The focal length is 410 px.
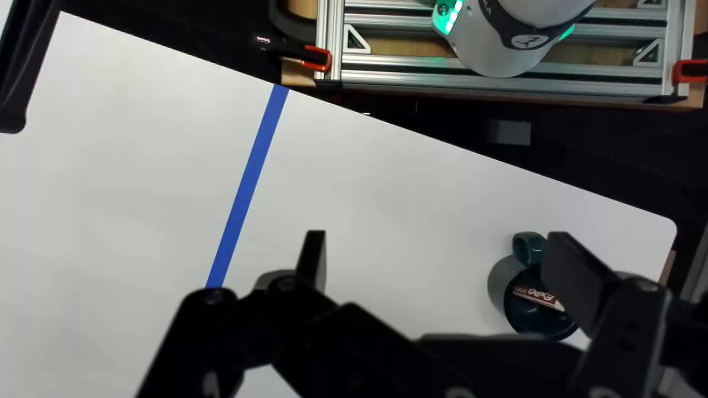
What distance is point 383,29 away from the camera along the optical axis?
57.1 centimetres

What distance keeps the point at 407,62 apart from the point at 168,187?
389mm

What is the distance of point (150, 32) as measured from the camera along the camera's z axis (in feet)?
4.001

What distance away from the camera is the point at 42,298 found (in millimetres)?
614

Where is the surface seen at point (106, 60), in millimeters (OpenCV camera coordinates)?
(-361, -203, 586)

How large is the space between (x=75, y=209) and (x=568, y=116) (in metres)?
1.302

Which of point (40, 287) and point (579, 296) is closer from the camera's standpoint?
point (579, 296)

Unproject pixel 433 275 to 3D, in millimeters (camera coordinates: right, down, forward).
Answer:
(112, 109, 590)

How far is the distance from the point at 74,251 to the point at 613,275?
0.696 metres

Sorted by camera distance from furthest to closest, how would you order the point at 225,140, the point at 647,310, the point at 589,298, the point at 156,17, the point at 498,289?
1. the point at 156,17
2. the point at 225,140
3. the point at 498,289
4. the point at 589,298
5. the point at 647,310

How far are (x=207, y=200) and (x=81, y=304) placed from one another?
251 mm

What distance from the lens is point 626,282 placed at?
119 millimetres

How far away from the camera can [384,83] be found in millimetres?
575

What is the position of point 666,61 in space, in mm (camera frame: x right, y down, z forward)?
(417, -188, 548)

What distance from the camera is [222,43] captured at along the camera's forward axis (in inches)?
47.94

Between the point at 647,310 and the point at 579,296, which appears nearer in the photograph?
the point at 647,310

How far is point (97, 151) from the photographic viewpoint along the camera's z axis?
0.595 meters

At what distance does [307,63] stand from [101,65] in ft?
0.985

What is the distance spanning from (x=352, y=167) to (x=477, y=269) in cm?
23.4

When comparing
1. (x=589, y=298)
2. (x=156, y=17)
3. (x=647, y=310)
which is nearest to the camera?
(x=647, y=310)

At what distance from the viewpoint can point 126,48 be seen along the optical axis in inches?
22.98

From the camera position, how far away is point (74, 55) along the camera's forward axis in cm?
58.7

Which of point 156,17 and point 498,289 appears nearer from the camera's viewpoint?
point 498,289
